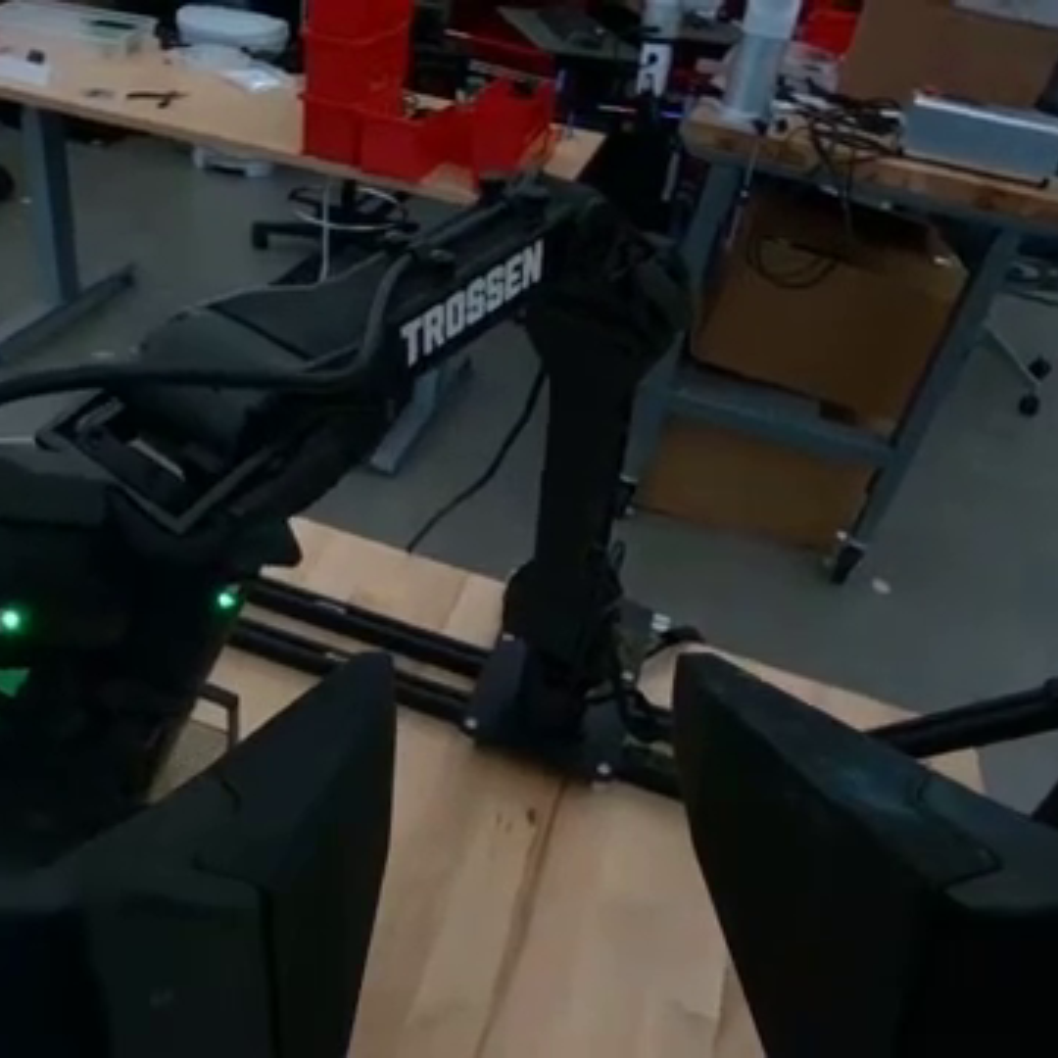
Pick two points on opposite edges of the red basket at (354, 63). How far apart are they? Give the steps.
Physical size ≈ 21.8 cm
Opposite edges: (308, 69), (407, 61)
Size in pixels = √((407 - 308)² + (69 - 61)²) = 99 px
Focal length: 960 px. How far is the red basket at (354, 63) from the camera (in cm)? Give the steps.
Distance from the camera = focal length · physical size / size in pixels = 960 · 21.8 / 99 = 211.4 cm
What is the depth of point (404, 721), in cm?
76.9
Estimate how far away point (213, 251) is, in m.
3.599
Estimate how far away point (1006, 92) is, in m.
2.207
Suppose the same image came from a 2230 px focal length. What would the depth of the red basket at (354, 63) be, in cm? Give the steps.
Distance from the camera = focal length · physical size / size in pixels = 2230 · 21.8 / 99 = 491.1 cm
